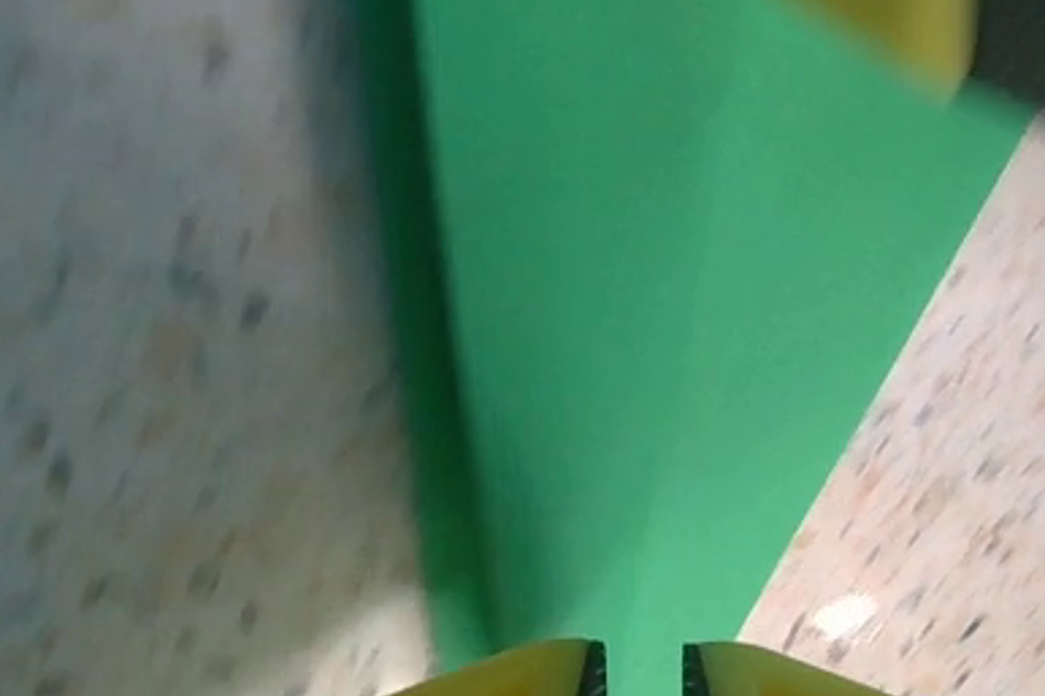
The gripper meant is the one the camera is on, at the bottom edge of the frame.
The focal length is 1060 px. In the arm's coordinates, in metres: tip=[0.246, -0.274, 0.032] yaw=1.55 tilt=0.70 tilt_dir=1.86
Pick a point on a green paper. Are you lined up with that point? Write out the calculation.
Green paper: pixel (705, 209)
Going straight down, the gripper lands at: (508, 581)
Offset right in the image ≈ 0.026 m
Offset up in the image ≈ 0.037 m
Image right, in the arm's axes = (cos(yaw), sin(yaw)) = (cos(1.55), sin(1.55)) = (0.021, 1.000)
Image up, in the arm's axes = (-sin(yaw), cos(yaw)) = (-1.000, 0.021)
Move = offset right · image right + offset up · image up = 0.026 · (0.021, 1.000) + 0.037 · (-1.000, 0.021) = (-0.036, 0.027) m
Goal = tip + move = (0.246, -0.274) + (-0.036, 0.027) = (0.210, -0.247) m
Distance to move = √((-0.036)² + 0.027²) = 0.045 m
Lined up (within 0.02 m)? 0.045 ≥ 0.02, so no
